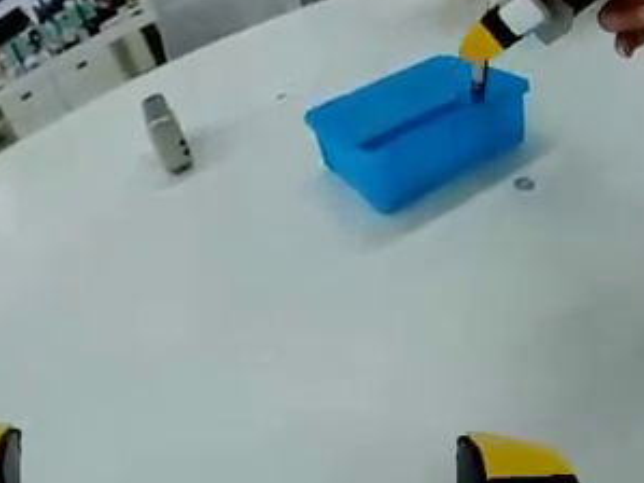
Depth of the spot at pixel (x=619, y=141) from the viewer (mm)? 328 millimetres
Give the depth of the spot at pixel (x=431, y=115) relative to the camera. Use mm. 431 millimetres
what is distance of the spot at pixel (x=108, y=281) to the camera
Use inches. 15 inches
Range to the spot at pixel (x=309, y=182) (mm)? 406 millimetres
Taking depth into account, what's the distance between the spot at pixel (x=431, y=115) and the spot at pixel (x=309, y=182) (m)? 0.14 metres
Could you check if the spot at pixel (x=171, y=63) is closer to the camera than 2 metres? Yep
